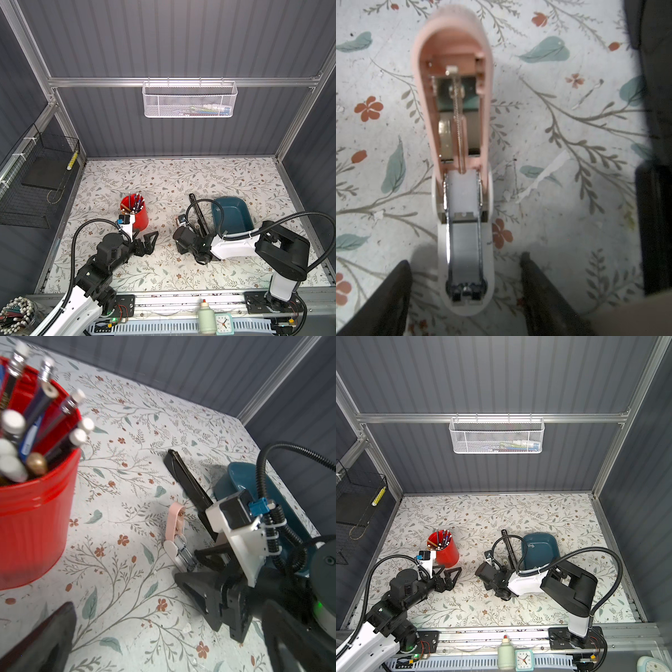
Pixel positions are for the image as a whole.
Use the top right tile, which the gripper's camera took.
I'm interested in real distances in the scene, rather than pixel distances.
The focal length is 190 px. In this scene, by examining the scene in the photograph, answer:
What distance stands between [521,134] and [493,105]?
25 mm

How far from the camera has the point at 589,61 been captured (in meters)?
0.136

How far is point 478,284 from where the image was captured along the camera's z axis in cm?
8.4

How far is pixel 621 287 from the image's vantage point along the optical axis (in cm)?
10.9

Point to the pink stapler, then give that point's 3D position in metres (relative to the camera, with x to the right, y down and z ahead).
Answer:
(455, 139), at (-0.020, -0.011, 0.073)

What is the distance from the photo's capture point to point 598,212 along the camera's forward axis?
0.115 m

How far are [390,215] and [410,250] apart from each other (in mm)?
21

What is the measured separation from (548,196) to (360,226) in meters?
0.105

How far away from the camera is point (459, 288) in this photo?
8.2cm

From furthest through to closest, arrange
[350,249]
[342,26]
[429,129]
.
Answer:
[342,26] > [350,249] > [429,129]

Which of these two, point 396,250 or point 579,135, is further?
point 579,135

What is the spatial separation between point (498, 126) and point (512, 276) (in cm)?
7.8

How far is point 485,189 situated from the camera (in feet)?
0.284

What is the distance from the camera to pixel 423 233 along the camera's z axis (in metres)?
0.096

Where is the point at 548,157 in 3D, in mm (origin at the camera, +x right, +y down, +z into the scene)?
(25, -6, 117)

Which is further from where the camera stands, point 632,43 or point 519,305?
point 632,43

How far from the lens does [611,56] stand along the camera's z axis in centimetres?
14.0

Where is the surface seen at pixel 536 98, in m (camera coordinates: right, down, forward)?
(0.019, -0.041, 0.124)
